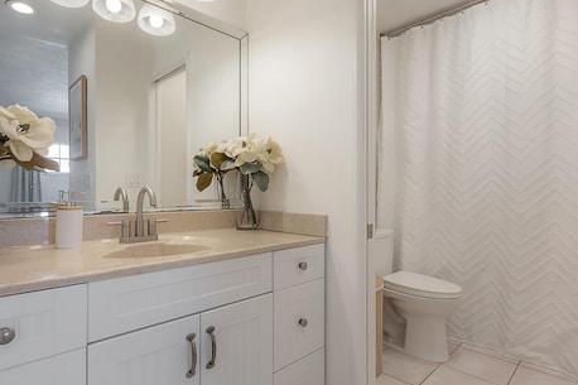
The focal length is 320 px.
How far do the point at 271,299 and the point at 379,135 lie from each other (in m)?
1.87

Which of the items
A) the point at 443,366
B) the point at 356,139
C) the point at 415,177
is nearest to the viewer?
the point at 356,139

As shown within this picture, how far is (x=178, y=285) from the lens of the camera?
2.98ft

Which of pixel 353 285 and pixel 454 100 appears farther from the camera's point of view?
pixel 454 100

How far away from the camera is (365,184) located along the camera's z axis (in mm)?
1302

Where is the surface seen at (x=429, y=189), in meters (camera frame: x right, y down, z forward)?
(1.03, -0.02, 2.35)

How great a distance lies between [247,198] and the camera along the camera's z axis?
1.62 metres

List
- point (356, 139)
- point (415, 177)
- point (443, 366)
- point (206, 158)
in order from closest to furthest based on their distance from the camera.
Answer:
1. point (356, 139)
2. point (206, 158)
3. point (443, 366)
4. point (415, 177)

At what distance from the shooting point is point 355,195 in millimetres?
1296

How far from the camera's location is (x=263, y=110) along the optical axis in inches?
67.0

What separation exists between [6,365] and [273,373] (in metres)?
0.81

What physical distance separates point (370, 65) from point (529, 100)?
1299 millimetres

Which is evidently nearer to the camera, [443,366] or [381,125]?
[443,366]

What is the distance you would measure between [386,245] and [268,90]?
141cm

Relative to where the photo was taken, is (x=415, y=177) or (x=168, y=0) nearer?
(x=168, y=0)

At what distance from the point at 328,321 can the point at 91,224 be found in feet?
3.49

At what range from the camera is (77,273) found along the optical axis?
73cm

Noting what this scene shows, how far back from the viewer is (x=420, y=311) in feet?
6.49

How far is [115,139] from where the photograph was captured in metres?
1.37

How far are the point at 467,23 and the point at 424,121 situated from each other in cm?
68

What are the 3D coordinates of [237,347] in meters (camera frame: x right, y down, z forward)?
(-0.17, 0.52, 1.06)

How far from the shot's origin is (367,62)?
4.28 ft

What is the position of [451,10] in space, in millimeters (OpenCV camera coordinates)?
(1137, -1277, 2285)
